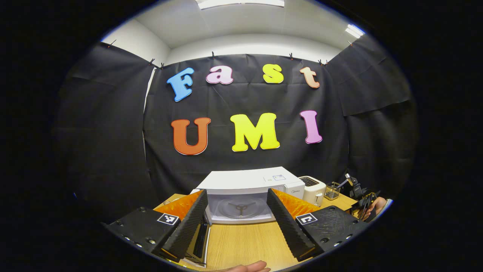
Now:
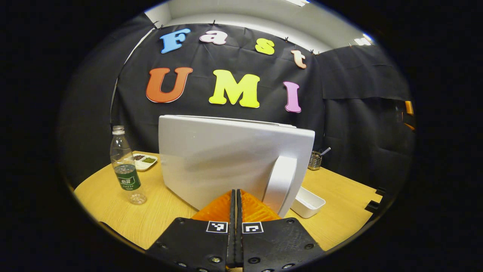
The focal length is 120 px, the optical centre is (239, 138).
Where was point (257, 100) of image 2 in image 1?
[276, 139]
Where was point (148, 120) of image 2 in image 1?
[182, 170]
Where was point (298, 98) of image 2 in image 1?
[317, 126]
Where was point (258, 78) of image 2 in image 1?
[274, 116]
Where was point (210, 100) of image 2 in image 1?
[233, 149]
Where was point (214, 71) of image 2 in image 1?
[231, 118]
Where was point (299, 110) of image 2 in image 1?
[319, 139]
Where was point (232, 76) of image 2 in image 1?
[248, 119]
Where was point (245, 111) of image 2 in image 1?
[267, 153]
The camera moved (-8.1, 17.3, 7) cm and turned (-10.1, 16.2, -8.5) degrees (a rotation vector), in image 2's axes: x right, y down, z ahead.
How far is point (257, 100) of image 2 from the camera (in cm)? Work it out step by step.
Same point in image 1: (276, 139)
Lens distortion: too large to triangulate
Depth by eye ≈ 76.7 cm
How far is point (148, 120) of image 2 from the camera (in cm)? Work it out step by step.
Same point in image 1: (182, 170)
Lens distortion: too large to triangulate
Depth by eye ≈ 55.7 cm
